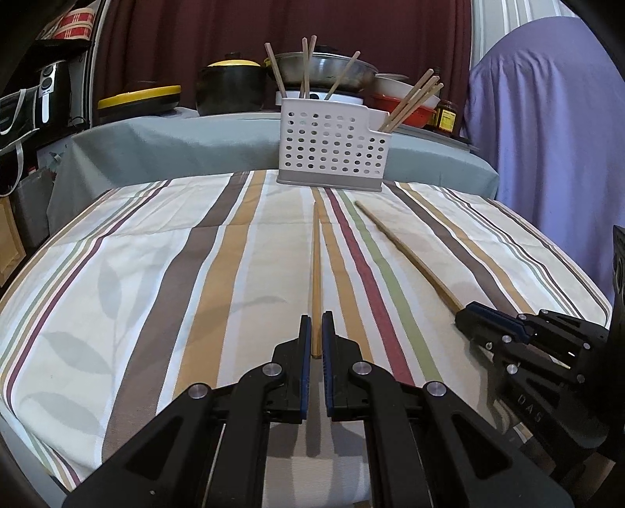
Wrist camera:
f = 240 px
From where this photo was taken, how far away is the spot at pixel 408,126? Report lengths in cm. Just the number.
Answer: 56.1
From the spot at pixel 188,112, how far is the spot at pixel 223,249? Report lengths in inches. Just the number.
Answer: 29.0
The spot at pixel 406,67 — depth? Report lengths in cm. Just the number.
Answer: 77.6
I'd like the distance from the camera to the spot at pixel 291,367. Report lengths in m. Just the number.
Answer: 0.076
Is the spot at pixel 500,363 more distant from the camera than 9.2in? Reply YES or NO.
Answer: NO
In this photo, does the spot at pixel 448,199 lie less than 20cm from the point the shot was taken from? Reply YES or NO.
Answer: NO
